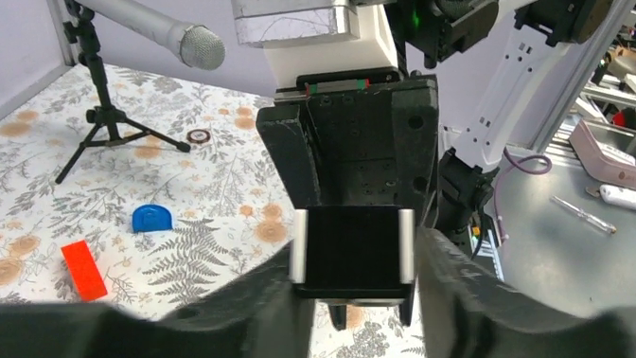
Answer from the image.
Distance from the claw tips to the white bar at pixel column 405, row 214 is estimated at 4.5 centimetres.
